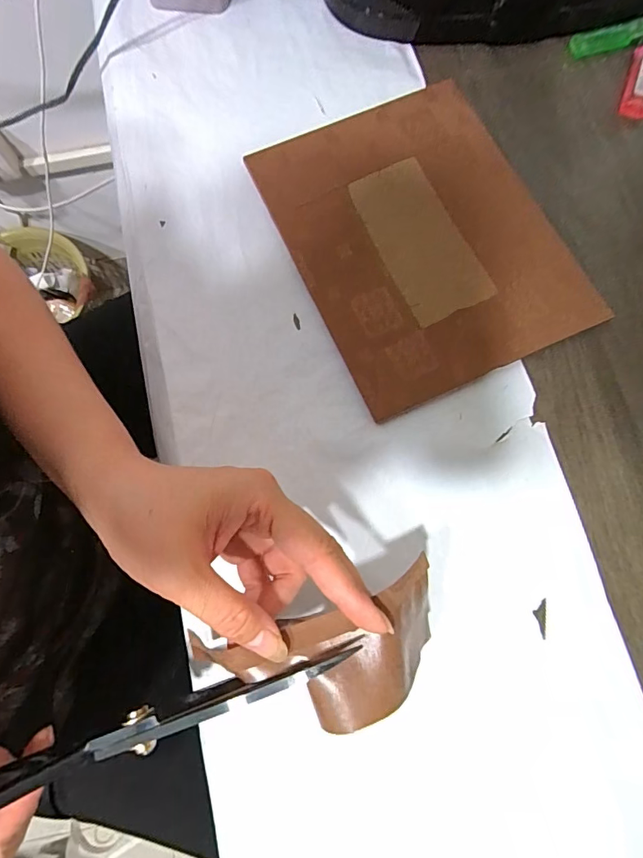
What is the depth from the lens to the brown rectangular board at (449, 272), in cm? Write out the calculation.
Edge pixels: (363, 111), (494, 370)
Real size across the view ≈ 21.6 cm
Size in the image = sqrt((494 - 363)^2 + (370 - 111)^2) = 290 px
Focal length ≈ 450 px
Distance from the camera = focal length * real size / size in the image = 450 * 21.6 / 290 = 33.5 cm
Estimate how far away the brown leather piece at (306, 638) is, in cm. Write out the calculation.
Edge pixels: (191, 667), (428, 590)
Real size across the view ≈ 12.4 cm
Size in the image = sqrt((428 - 191)^2 + (667 - 590)^2) = 249 px
Distance from the camera = focal length * real size / size in the image = 450 * 12.4 / 249 = 22.4 cm
